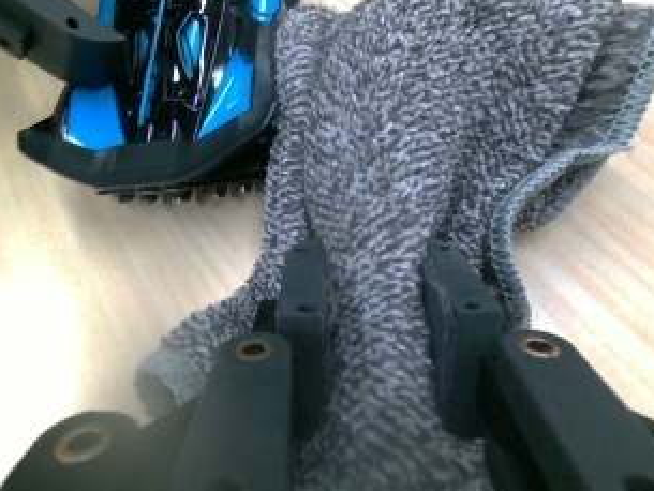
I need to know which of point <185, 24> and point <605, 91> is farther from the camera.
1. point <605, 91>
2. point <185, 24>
2. point <185, 24>
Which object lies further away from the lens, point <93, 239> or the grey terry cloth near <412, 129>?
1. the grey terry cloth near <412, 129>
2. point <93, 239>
2. point <93, 239>
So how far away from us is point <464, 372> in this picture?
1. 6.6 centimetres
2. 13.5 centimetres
1. 6.6 centimetres
